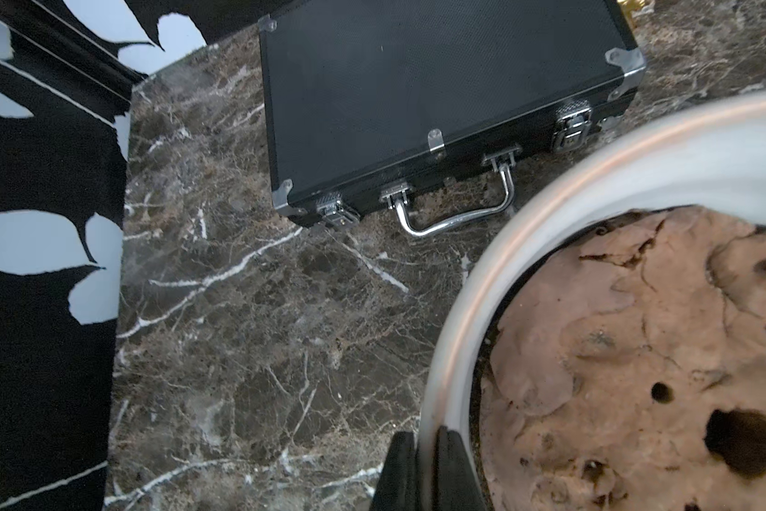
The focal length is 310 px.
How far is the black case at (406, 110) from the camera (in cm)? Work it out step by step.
Physical span ~ 30.3 cm
Opposite edges: (266, 113), (626, 107)
Span in pixels = sqrt((626 - 266)**2 + (113 - 107)**2) = 360 px
Depth = focal length * physical span / span in pixels = 310 * 30.3 / 360 = 26.1 cm
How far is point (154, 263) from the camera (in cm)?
37.0
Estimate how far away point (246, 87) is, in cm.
38.6
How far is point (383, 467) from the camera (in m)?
0.078
